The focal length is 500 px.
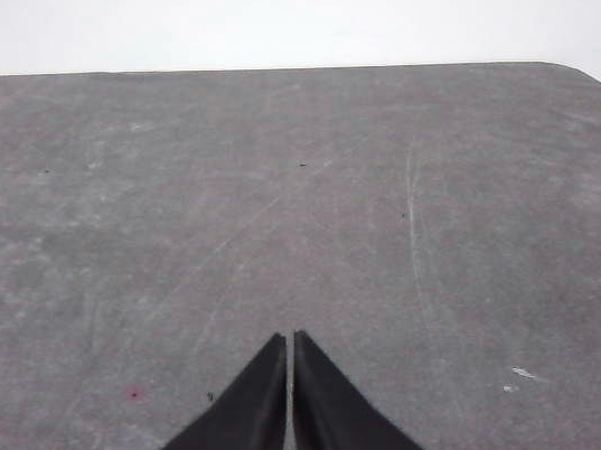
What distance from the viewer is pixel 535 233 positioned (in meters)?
0.361

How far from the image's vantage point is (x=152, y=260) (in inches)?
13.22

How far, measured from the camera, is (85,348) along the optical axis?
271 mm

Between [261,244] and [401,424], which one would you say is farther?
[261,244]

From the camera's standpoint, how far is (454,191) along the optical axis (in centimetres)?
41.0

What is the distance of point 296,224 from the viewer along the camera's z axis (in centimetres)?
37.1

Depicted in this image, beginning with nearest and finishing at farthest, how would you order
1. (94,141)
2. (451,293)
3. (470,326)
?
(470,326) → (451,293) → (94,141)

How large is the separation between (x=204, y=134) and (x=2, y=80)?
0.343m

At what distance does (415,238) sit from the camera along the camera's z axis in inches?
14.00

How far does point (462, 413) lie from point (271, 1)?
562 millimetres

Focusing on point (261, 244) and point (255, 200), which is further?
point (255, 200)

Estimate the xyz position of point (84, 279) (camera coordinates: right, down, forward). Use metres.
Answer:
(-0.137, 0.034, 0.319)

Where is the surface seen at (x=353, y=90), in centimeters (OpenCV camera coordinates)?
(6.4, -16.4, 62.0)

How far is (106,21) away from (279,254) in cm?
47.7

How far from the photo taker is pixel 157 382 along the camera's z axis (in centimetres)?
25.2

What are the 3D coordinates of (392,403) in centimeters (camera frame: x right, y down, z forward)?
(4.4, 8.5, 24.3)

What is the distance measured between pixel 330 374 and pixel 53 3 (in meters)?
0.690

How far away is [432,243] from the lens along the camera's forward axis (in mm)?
352

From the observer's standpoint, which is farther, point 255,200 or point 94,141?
point 94,141

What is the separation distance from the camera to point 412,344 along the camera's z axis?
0.900ft

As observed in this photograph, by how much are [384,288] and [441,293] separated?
0.034 m

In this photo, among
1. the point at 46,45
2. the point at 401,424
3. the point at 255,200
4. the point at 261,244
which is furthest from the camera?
the point at 46,45

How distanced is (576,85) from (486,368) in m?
0.502
